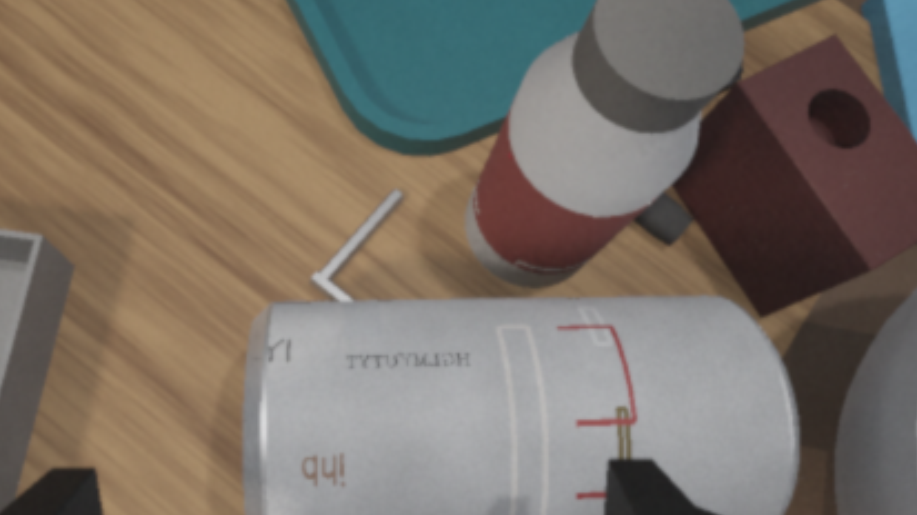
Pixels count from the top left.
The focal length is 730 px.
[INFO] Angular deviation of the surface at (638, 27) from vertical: 90 deg
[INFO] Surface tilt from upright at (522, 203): 0 deg
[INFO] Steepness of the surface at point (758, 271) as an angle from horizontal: 90 deg
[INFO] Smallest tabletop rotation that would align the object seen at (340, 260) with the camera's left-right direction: 53 deg
